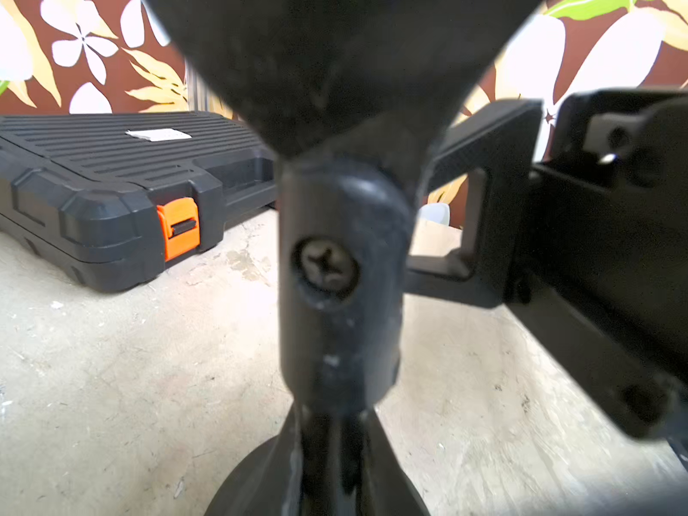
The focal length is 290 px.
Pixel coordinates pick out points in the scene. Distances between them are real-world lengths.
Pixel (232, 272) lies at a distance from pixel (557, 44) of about 534 mm.
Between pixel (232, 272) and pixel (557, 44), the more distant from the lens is pixel (557, 44).
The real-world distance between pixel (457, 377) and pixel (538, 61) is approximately 458 mm.
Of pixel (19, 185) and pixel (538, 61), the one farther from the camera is pixel (538, 61).
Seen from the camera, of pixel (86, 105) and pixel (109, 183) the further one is pixel (86, 105).
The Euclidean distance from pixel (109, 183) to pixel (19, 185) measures 65 mm.
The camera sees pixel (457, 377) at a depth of 245 mm.
